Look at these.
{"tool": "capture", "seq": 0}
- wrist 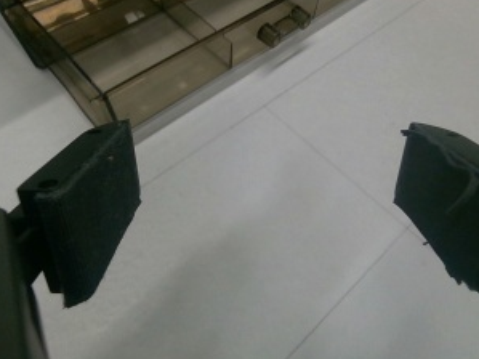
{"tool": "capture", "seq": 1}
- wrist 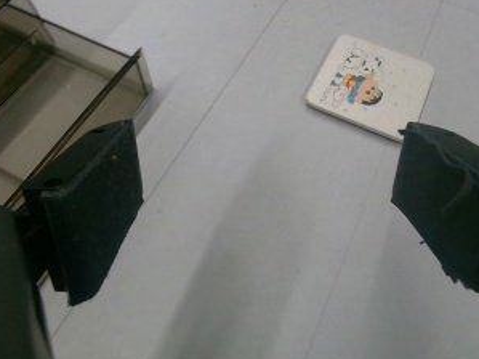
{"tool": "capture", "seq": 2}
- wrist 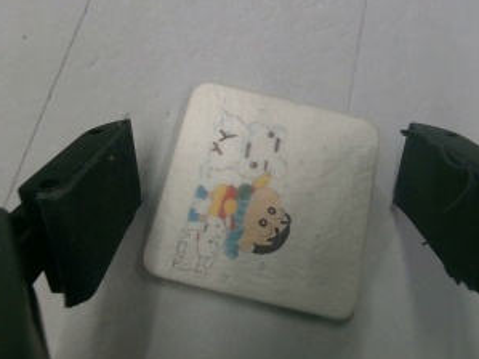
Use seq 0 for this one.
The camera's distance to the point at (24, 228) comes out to 67 mm.
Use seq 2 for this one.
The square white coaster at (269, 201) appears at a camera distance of 94 mm.
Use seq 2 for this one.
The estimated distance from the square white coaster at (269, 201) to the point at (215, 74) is 45 mm.
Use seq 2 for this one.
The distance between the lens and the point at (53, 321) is 90 mm.
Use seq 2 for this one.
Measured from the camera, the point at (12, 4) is 113 mm away.
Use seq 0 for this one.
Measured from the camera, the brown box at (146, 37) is 207 mm away.
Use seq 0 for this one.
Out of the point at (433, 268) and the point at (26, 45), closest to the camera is the point at (433, 268).
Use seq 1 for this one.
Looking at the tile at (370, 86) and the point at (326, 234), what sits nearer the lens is the point at (326, 234).
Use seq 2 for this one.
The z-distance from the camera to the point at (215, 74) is 110 mm.
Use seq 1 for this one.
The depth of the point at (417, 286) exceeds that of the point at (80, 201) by 75 mm.
